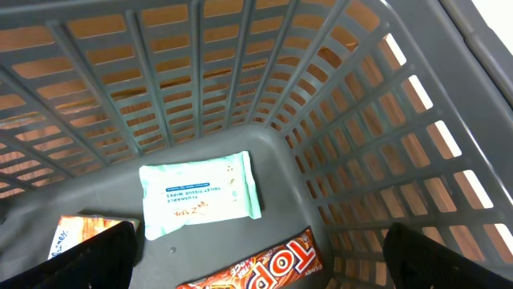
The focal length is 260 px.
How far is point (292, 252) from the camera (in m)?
0.31
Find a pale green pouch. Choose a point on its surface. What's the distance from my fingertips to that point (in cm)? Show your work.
Where the fingertips would meet: at (255, 236), depth ≈ 9.5 cm
Pale green pouch: at (198, 192), depth ≈ 29.8 cm
Forward = object depth − fingertip depth = 29.8 − 9.5 = 20.3 cm
Right of the fingertips ≈ -6.8 cm
Down from the fingertips ≈ 2.1 cm
Total distance = √(forward² + right² + down²) = √(20.3² + (-6.8)² + 2.1²) = 21.5 cm
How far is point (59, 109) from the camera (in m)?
0.18
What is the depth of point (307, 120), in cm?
29.3
